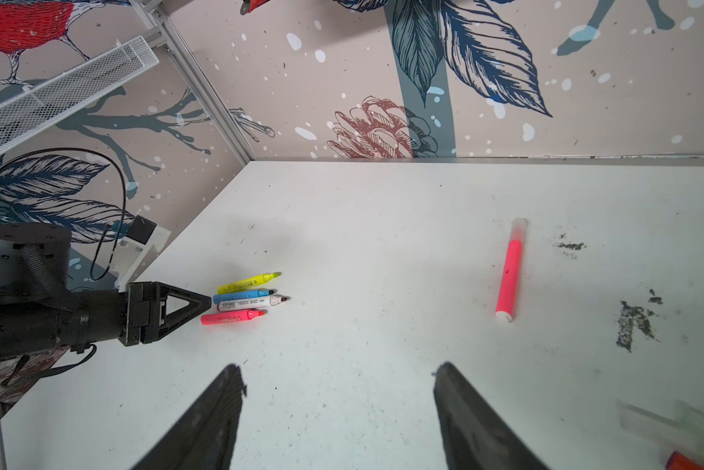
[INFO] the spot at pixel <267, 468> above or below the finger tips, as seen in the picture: below
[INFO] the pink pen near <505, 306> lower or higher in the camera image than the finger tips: higher
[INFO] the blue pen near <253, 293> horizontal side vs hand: left
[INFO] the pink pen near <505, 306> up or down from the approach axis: down
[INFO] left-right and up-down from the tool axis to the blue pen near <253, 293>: 13.5 cm left; 22.3 cm down
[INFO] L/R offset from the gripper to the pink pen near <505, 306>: 17.9 cm right
